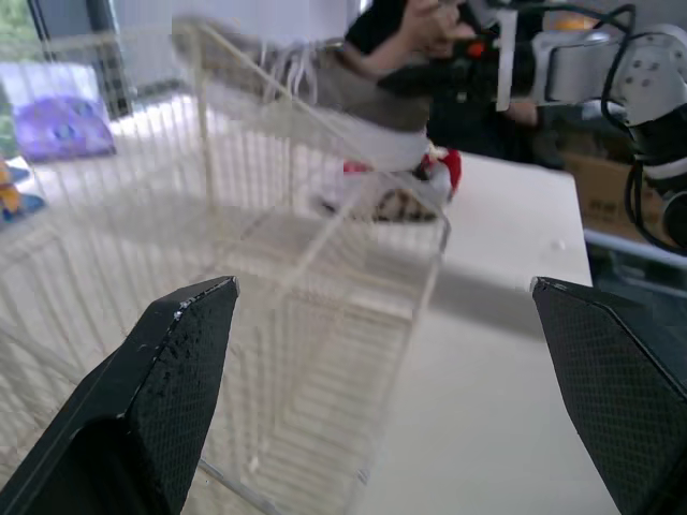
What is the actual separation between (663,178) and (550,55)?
0.138 meters

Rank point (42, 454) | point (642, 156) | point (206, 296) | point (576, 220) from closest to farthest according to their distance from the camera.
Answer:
point (42, 454)
point (206, 296)
point (642, 156)
point (576, 220)

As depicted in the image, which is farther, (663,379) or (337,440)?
(337,440)

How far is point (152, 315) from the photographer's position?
0.073m

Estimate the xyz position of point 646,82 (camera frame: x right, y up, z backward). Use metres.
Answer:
(0.231, 0.133, -0.327)

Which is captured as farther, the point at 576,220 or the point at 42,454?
the point at 576,220

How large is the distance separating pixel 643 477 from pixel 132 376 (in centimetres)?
7.6

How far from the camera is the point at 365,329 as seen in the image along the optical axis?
0.361 m

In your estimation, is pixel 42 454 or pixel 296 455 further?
pixel 296 455

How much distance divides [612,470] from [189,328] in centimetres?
7.6

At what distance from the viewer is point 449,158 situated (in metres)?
0.554

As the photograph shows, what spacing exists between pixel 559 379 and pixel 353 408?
226mm

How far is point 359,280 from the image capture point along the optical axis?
1.327 ft

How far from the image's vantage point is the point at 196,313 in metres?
0.077

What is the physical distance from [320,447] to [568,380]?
0.219 m

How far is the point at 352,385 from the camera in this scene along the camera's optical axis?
0.315 meters

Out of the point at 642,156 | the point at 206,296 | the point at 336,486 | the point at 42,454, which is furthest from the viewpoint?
the point at 642,156

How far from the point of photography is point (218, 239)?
15.94 inches

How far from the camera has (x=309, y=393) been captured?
305 millimetres

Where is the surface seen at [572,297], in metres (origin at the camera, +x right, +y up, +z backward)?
(0.043, -0.008, -0.080)

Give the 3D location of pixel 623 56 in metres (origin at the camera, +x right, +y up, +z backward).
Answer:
(0.213, 0.154, -0.328)

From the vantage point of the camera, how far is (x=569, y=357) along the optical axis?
8.5 cm
